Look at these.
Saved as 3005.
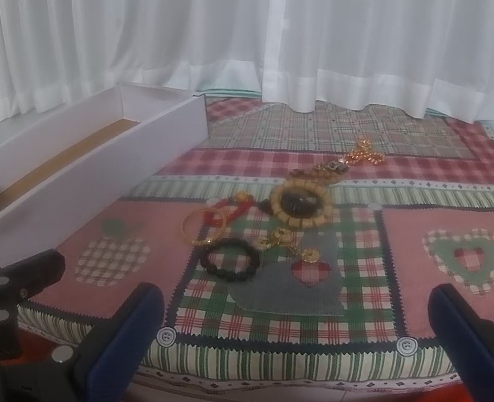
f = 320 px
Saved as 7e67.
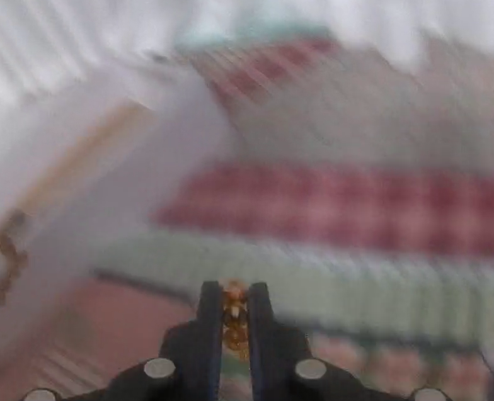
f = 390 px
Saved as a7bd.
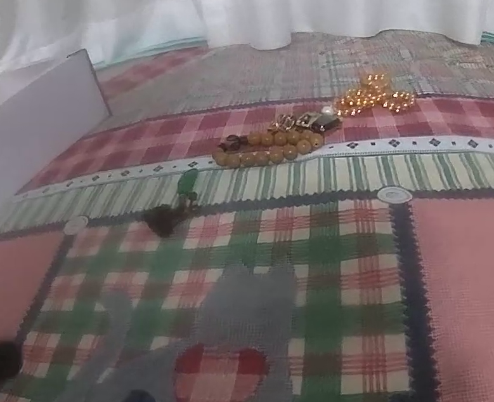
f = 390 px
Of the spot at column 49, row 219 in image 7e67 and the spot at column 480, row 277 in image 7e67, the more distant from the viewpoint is the spot at column 49, row 219 in image 7e67.
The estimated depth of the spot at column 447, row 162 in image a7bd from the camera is 266 millimeters.
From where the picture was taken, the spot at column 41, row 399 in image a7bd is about 177 millimeters away.
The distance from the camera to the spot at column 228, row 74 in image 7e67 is 620 millimeters.
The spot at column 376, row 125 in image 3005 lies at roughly 675 millimeters from the camera.
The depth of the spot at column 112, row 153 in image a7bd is 387 millimeters.
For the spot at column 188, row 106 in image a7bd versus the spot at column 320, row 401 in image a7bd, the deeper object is the spot at column 188, row 106 in image a7bd.
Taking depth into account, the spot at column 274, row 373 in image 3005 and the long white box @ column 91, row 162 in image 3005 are 385 millimeters apart.
